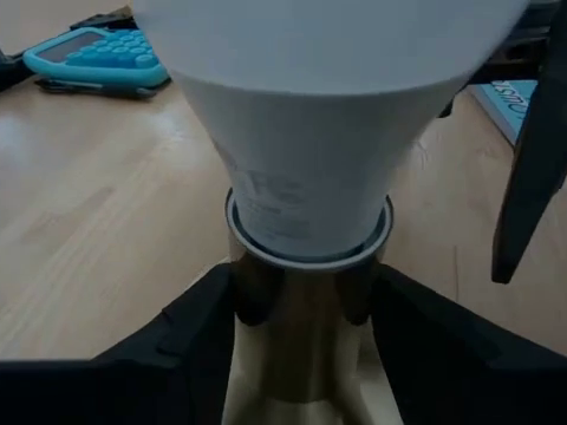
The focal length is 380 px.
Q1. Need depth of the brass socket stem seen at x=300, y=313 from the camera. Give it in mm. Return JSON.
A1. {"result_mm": 88}

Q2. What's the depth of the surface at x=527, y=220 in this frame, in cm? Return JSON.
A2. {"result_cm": 10.0}

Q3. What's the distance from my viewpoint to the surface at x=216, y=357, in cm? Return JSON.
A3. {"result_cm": 7.7}

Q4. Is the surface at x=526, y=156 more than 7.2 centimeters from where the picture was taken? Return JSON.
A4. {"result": true}

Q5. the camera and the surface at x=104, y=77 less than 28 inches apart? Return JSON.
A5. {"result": true}

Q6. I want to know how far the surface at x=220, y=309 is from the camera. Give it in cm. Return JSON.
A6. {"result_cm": 7.9}

